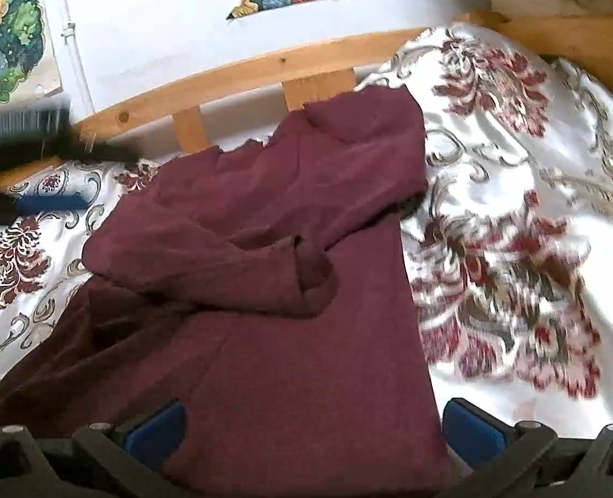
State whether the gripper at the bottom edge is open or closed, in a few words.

It is open.

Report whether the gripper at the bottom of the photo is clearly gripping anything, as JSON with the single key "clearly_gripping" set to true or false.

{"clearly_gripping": false}

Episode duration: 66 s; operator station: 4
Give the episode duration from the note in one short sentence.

The episode duration is 66 seconds.

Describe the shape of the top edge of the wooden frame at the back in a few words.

Gently curved, like an arch

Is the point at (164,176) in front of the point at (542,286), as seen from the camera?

nope

